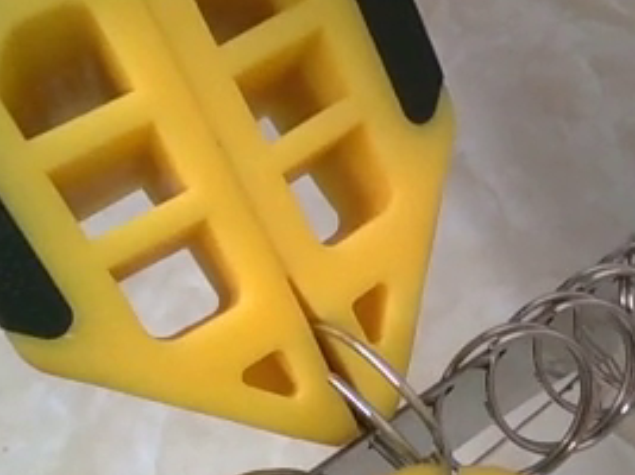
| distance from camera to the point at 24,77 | 9 cm |
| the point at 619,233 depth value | 34 cm |
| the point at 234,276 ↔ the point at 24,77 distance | 3 cm |
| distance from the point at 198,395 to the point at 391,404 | 2 cm |
